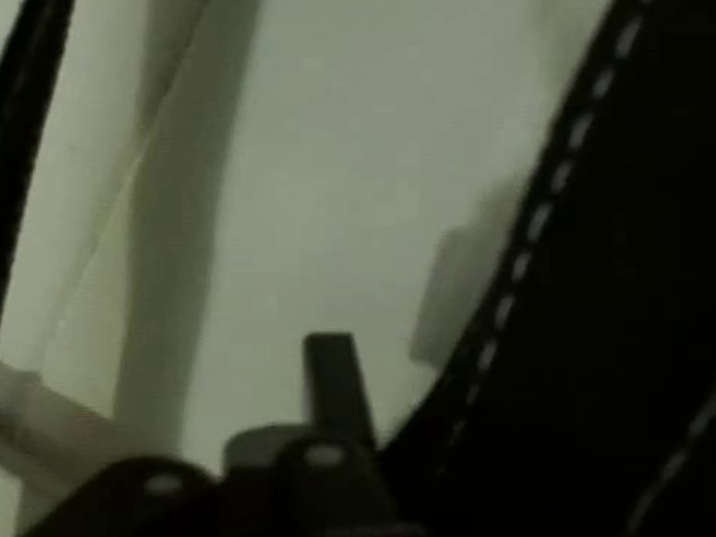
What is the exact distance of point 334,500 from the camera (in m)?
0.116

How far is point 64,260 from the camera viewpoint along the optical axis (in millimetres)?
241

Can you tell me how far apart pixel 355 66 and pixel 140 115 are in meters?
0.052

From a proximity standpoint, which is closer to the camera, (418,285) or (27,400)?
(418,285)

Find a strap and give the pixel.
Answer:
[664, 149]

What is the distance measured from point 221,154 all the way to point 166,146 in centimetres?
1.5

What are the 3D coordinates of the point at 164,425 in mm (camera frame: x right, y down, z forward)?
(-40, 32, 220)

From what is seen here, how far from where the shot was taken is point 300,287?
218 mm

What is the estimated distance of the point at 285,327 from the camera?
21.6cm

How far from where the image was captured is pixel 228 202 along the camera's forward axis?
0.752ft

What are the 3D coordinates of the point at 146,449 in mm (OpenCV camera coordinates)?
(-43, 37, 220)

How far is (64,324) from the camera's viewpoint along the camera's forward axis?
0.237m

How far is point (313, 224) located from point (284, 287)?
0.014m

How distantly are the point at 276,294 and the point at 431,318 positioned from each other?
0.033 m

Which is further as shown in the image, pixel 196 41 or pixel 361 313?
pixel 196 41

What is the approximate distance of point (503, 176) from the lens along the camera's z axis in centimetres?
20.7

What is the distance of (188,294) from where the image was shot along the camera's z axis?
22.7 centimetres
